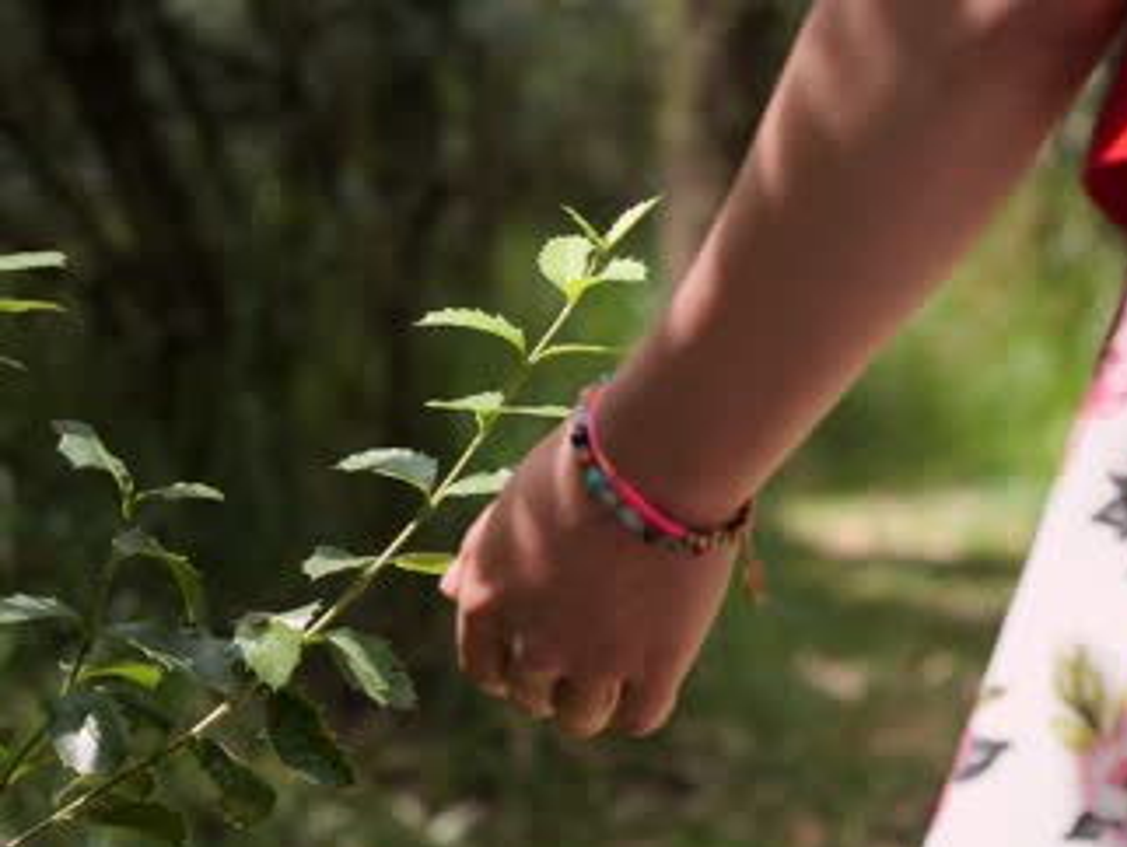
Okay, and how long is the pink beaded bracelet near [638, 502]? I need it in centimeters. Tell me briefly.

Best guess, 6.3 centimetres.

